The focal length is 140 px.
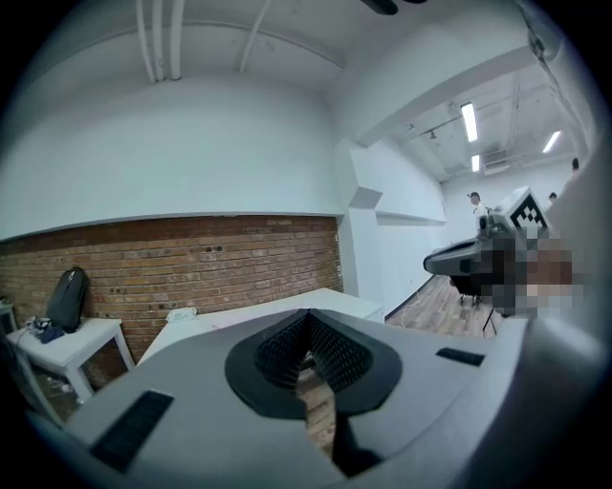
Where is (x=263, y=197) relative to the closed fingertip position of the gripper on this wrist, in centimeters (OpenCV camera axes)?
(-29.5, -35.8, 82.2)

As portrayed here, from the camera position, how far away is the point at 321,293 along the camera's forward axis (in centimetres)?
110.7

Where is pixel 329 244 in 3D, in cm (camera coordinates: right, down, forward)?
(22.5, 3.1, 133.8)

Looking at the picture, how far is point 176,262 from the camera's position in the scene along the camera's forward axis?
740mm

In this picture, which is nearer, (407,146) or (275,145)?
(275,145)

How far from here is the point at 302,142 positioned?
3.736 ft

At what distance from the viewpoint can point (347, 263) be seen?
131.5 centimetres

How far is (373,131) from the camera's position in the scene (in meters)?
1.037

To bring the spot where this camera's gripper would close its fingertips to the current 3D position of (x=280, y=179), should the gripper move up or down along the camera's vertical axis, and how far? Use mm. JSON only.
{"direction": "up", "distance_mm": 521}

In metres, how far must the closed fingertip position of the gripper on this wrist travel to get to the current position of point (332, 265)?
1.256

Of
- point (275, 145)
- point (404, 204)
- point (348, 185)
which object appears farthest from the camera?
point (404, 204)

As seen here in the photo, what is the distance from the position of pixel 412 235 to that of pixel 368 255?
1725mm

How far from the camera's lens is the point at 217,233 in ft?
2.920

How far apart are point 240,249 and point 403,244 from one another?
232.1cm

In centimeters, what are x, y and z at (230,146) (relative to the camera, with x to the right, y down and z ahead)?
(-52.8, -67.5, 83.7)

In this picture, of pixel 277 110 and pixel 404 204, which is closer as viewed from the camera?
pixel 277 110

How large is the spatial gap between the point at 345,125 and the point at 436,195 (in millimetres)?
3955

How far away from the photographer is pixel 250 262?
0.979 metres

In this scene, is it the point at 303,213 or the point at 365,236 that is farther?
the point at 365,236

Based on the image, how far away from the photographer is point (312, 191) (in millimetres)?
1136

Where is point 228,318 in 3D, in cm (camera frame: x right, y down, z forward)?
(-46.0, 45.7, 73.0)

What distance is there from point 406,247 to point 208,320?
2725mm

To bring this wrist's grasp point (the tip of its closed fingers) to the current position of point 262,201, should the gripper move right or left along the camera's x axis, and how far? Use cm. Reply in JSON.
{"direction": "left", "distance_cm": 29.9}

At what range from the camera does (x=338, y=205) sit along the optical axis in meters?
1.262

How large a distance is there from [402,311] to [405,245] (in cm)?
106.8

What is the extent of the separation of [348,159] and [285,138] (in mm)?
583

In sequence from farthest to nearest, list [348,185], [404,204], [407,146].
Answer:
1. [407,146]
2. [404,204]
3. [348,185]
